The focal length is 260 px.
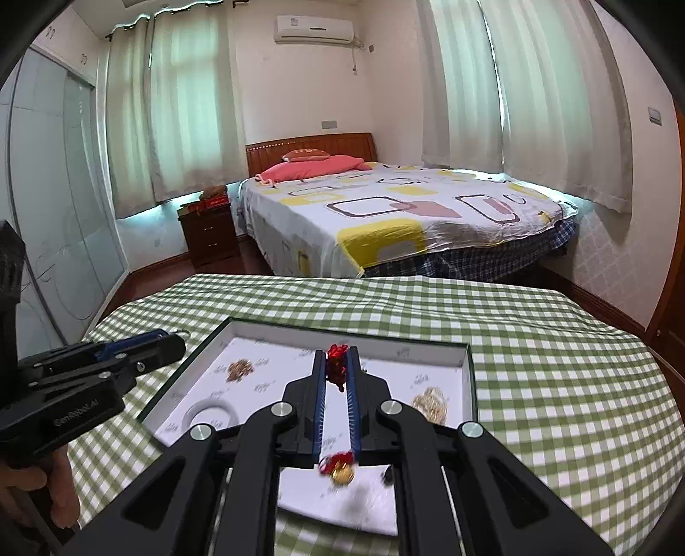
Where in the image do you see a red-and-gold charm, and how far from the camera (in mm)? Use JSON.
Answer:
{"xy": [340, 467], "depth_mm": 189}

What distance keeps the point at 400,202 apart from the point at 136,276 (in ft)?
8.436

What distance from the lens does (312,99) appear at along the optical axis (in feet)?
7.015

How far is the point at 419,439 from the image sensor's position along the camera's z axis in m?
0.061

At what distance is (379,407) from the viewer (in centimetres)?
7.6

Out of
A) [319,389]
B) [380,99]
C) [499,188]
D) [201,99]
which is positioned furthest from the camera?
[380,99]

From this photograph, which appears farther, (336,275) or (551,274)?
(551,274)

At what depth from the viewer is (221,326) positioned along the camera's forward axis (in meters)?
0.353

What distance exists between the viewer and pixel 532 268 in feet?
3.084

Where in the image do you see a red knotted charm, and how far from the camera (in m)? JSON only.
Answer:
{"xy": [337, 369], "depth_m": 0.118}

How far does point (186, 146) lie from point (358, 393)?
255.8 cm

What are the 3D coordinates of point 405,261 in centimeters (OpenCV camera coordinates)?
(16.6, -7.6, 59.1)

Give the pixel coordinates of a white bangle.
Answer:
(209, 413)

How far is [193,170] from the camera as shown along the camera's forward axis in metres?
1.928

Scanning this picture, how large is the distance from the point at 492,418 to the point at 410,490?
23.8cm

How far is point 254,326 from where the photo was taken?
35.8 cm

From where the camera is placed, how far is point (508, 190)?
1035 mm

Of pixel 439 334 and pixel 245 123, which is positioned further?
pixel 245 123

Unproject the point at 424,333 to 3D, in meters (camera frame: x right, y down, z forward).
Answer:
(0.122, 0.053, 0.335)

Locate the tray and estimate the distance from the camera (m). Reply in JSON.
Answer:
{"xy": [469, 385], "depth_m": 0.229}
